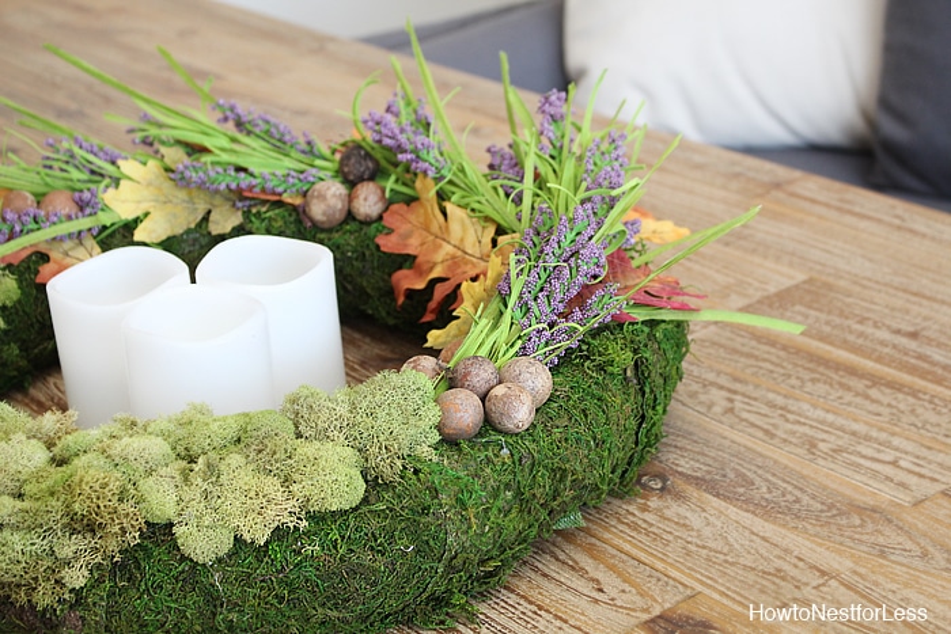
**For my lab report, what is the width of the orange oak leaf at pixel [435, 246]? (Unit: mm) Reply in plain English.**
75 millimeters wide.

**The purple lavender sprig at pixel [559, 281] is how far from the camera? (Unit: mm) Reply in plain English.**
The camera is 1057 millimeters from the purple lavender sprig at pixel [559, 281].

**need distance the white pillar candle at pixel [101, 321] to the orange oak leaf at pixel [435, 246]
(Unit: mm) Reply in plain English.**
~235 millimeters

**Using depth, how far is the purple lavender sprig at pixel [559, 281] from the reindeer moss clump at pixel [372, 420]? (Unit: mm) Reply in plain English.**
roughly 161 millimeters

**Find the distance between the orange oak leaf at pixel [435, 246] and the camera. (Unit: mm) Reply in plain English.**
Roughly 1191 millimeters.

